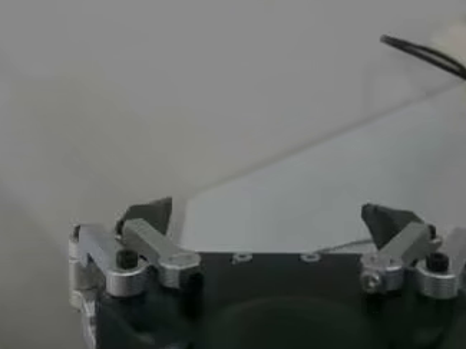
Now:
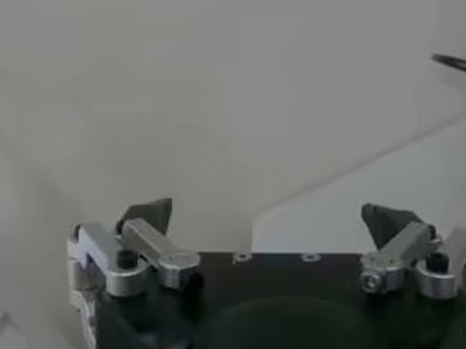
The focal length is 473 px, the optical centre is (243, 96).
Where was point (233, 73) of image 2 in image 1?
[171, 45]
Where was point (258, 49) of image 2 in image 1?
[200, 20]
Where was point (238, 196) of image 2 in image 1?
[174, 176]
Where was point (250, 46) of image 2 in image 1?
[191, 17]
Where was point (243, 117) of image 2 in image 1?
[181, 92]
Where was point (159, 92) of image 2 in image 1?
[91, 61]
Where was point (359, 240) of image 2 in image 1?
[292, 228]
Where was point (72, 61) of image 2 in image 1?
out of view
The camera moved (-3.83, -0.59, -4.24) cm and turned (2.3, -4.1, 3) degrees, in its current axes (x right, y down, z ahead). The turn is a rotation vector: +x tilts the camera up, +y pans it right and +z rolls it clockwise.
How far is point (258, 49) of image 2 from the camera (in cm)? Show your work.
Match in image 1: (200, 20)
Lens distortion: small
Without the rotation = (200, 20) rotated by (-2.3, 4.1, -3) degrees = (231, 41)
Shift in x = 231 - 258 = -27 px
Pixels from centre = 231 - 243 = -12 px
Depth = (focal length * move right - pixels from centre * move ahead) / shift = (473 * (-3.83) - (-12) * (-4.24)) / (-27) = (-1811.59 - 50.88) / (-27) = -1862.47 / (-27) = 69.0 cm
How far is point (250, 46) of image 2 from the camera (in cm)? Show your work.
Match in image 1: (191, 17)
Lens distortion: small
Without the rotation = (191, 17) rotated by (-2.3, 4.1, -3) degrees = (222, 39)
Shift in x = 222 - 250 = -28 px
Pixels from centre = 222 - 243 = -21 px
Depth = (focal length * move right - pixels from centre * move ahead) / shift = (473 * (-3.83) - (-21) * (-4.24)) / (-28) = (-1811.59 - 89.04) / (-28) = -1900.63 / (-28) = 67.9 cm
